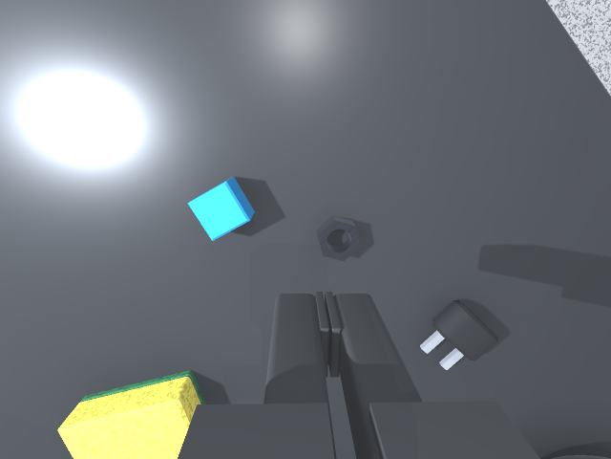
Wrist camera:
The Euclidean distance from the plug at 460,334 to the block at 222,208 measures 18.3 centimetres.
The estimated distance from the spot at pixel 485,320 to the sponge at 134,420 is 26.5 centimetres.
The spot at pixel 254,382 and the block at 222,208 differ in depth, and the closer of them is the block at 222,208.
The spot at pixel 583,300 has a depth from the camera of 25.6 centimetres.
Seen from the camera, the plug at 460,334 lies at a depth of 23.6 centimetres.
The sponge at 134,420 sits 23.3 centimetres from the camera.
